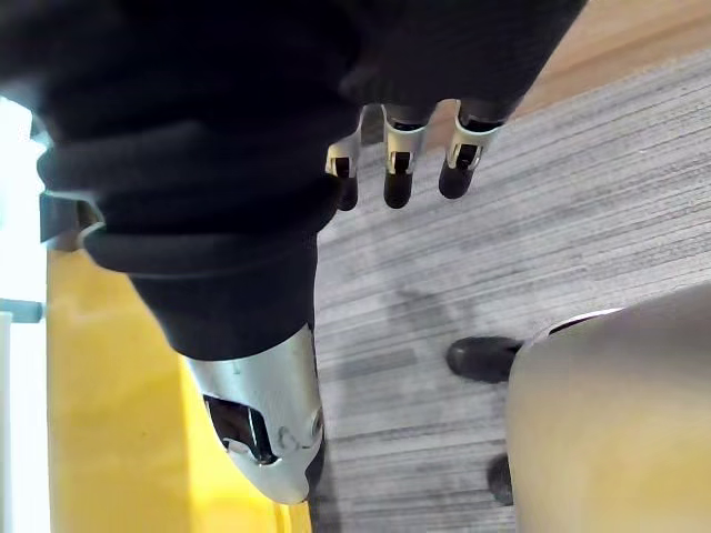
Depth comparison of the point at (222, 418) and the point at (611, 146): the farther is the point at (611, 146).
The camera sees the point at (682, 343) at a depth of 74 millimeters.
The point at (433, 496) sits 545 millimeters from the camera.
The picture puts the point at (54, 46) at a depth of 38 millimeters.
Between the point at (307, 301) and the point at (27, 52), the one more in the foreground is the point at (27, 52).
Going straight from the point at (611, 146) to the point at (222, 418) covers 698 millimeters.
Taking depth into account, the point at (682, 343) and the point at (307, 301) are 83 millimeters apart.
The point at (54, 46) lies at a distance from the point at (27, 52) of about 4 millimeters.
